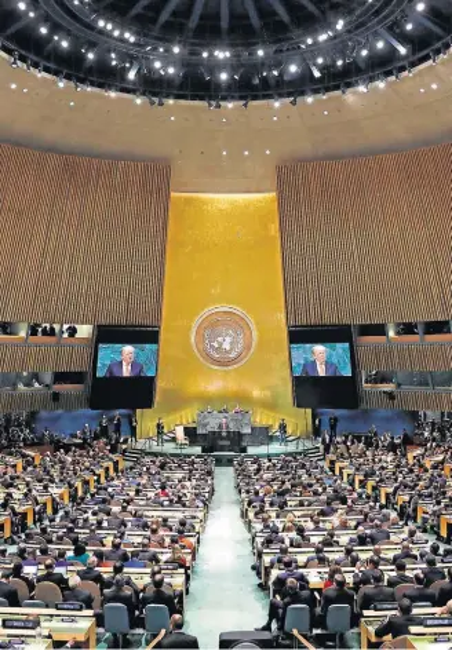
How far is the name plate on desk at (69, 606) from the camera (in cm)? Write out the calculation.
Edges: (55, 605), (83, 606)
True span ~ 30.4 cm
Apparent span = sqrt((83 - 55)**2 + (606 - 605)**2) = 28 px
Focal length ~ 630 px
Distance = focal length * true span / apparent span = 630 * 30.4 / 28 = 684.0 cm
